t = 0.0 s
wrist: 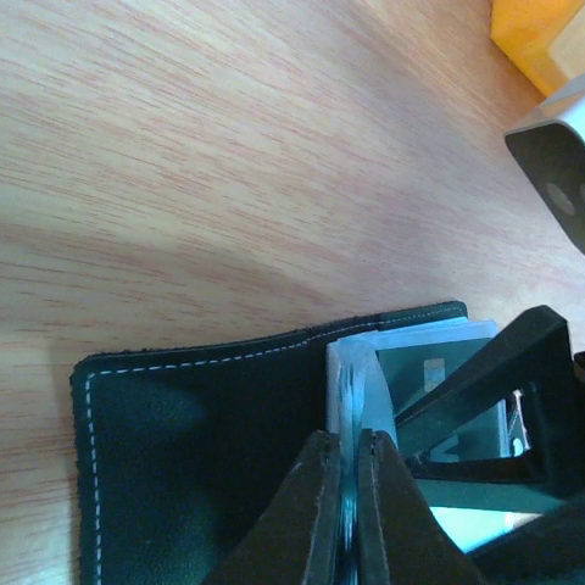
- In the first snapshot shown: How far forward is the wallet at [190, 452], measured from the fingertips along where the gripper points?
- 0.014 m
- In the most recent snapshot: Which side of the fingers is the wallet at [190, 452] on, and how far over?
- Left by 0.038 m
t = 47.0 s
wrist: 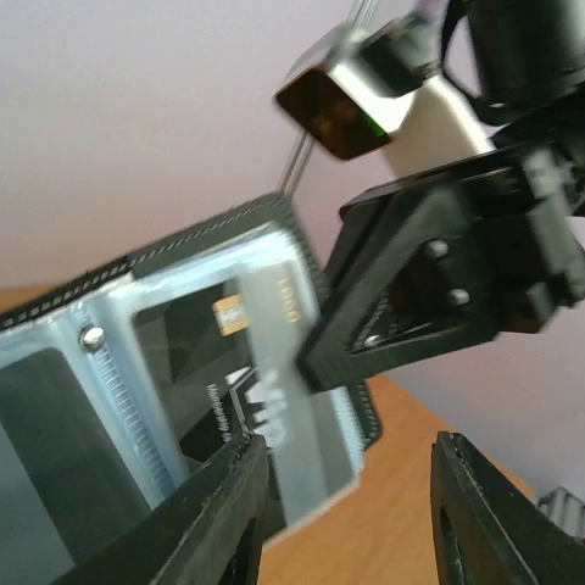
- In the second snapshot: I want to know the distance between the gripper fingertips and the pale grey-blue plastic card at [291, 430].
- 0.062 m
